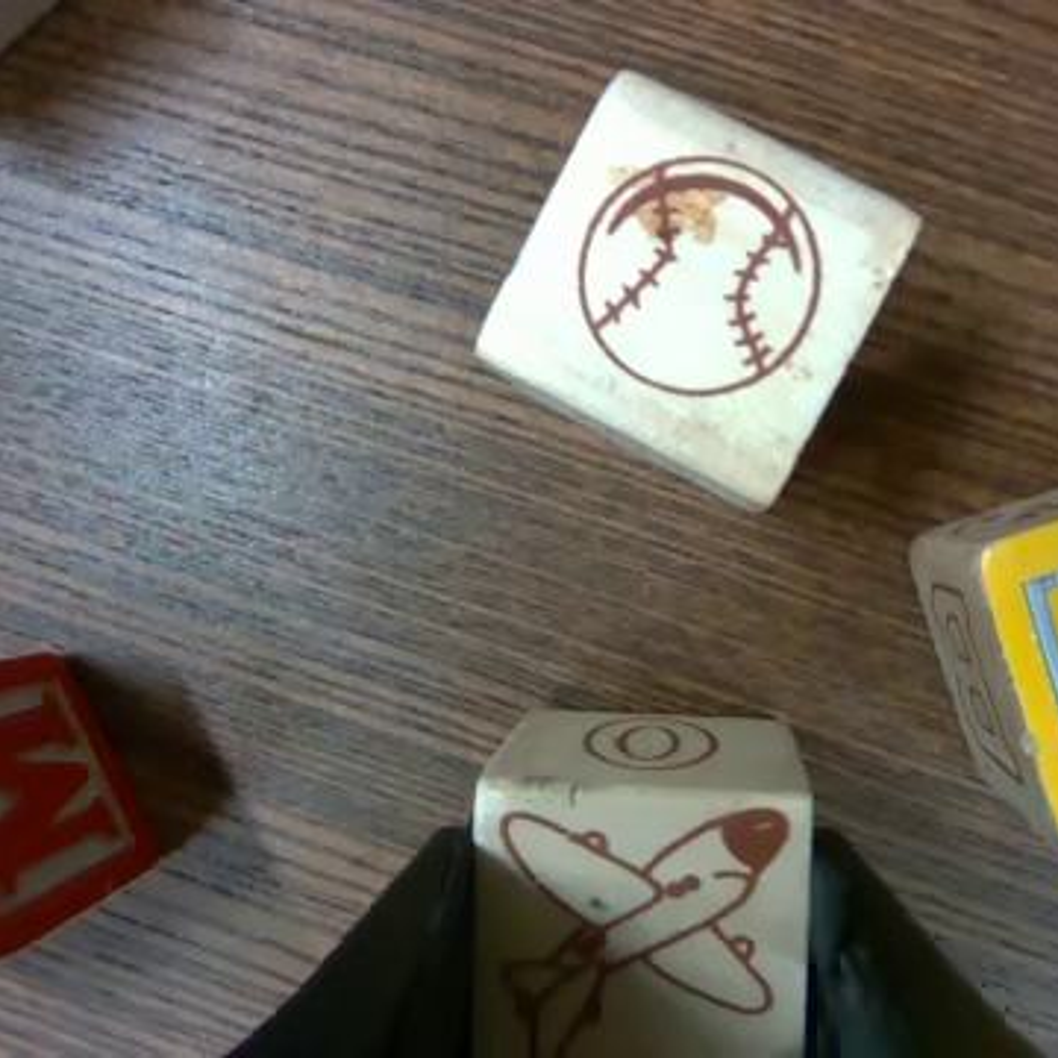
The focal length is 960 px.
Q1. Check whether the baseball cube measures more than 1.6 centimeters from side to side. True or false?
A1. true

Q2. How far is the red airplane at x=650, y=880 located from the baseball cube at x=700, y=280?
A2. about 5.2 centimeters

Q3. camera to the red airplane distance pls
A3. about 8.3 centimeters

